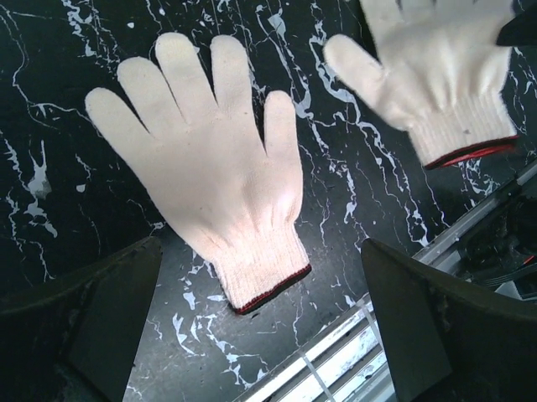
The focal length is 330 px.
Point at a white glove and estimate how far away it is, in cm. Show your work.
Location: (226, 190)
Edges: (160, 68), (310, 269)
Size in the image = sqrt((310 - 160)**2 + (269 - 68)**2) = 251 px
Actual size ~ 19.8 cm
Distance = focal length * actual size / size in the image = 330 * 19.8 / 251 = 26.0 cm
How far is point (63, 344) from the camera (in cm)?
7.8
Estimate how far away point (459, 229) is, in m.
0.352
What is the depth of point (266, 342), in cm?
26.7
